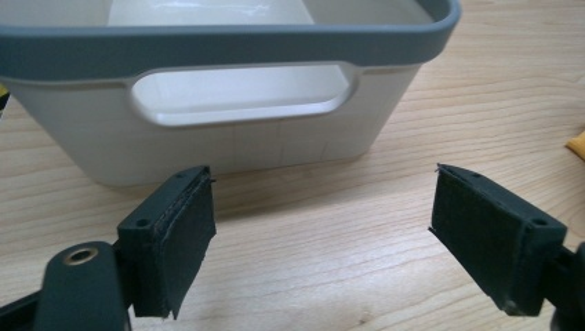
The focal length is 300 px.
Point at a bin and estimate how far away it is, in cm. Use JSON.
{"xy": [228, 130], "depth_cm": 13.3}
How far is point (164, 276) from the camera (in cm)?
6.6
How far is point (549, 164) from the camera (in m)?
0.208
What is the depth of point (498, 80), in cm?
26.8
